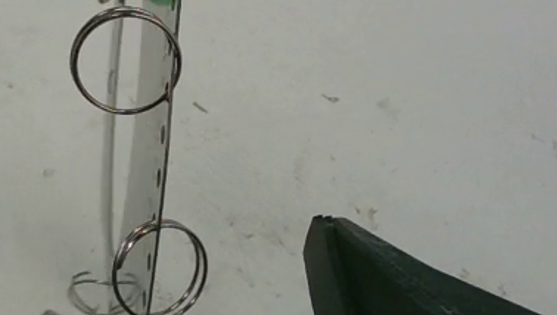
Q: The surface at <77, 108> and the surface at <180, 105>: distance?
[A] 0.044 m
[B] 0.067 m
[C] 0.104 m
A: B
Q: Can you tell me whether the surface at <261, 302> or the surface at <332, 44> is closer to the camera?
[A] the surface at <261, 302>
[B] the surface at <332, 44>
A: A
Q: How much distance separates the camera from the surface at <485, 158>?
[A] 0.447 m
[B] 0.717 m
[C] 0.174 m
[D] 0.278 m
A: A
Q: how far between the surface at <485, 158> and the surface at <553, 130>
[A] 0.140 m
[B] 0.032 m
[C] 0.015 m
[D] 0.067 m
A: D
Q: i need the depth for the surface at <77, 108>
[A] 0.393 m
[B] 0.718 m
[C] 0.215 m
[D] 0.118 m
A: A
